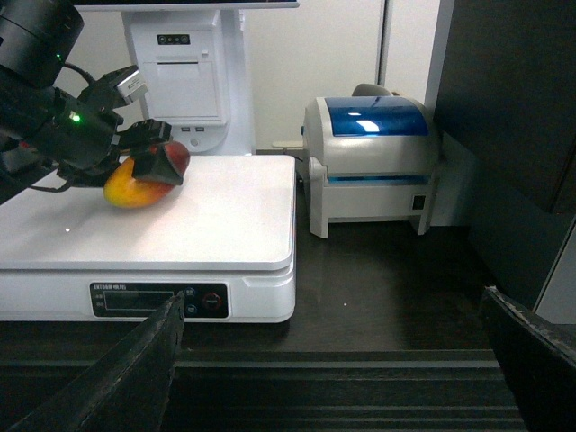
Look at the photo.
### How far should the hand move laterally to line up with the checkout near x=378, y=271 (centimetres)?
Probably 9.3cm to the right.

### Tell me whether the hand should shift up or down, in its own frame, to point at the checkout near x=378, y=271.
You'd move down.

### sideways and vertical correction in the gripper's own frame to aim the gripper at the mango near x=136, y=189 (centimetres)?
Go 17.8cm to the left and 8.8cm down.

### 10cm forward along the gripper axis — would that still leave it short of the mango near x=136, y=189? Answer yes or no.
yes

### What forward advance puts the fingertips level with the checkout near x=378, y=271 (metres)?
0.296m forward.

